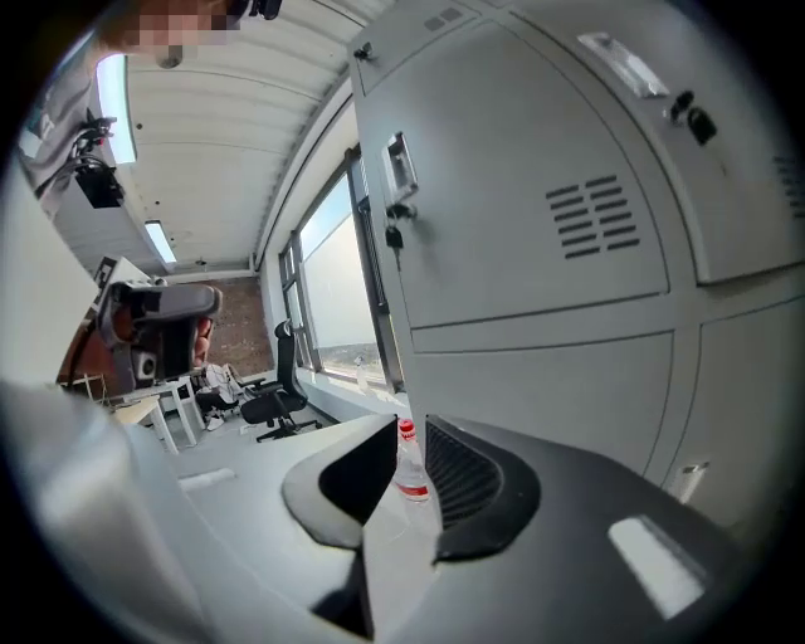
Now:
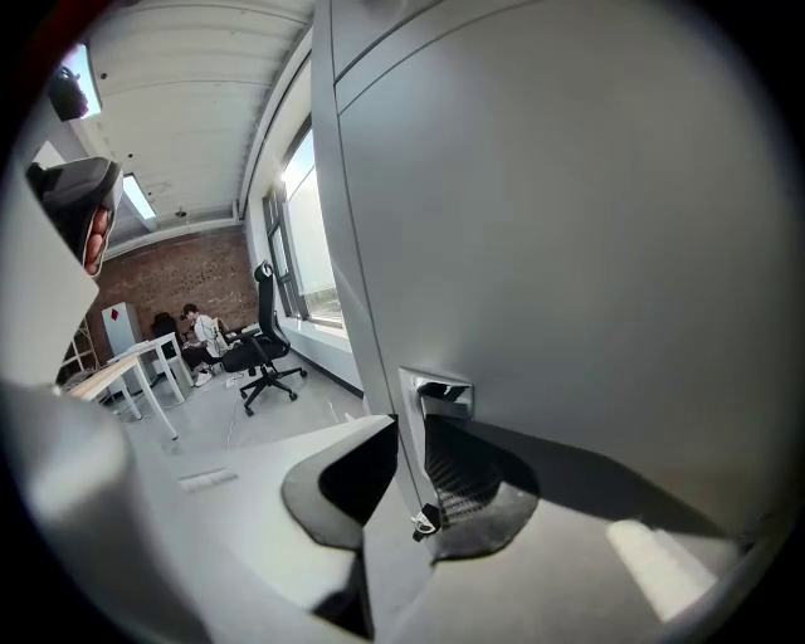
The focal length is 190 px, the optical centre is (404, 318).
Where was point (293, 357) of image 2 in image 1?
[309, 410]
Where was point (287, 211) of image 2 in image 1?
[303, 270]
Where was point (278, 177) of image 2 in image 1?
[295, 238]
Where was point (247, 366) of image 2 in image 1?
[266, 418]
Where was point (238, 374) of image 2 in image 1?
[256, 424]
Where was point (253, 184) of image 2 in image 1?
[271, 240]
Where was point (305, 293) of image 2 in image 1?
[318, 347]
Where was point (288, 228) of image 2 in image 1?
[304, 285]
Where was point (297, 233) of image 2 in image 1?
[312, 291]
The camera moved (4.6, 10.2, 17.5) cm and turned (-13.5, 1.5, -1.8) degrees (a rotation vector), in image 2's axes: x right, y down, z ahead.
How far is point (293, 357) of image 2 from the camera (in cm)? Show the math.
Match in image 1: (309, 410)
Lens distortion: too large to triangulate
Depth by eye ≈ 224.4 cm
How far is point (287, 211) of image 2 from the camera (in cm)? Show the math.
Match in image 1: (303, 270)
Lens distortion: too large to triangulate
Depth by eye ≈ 217.4 cm
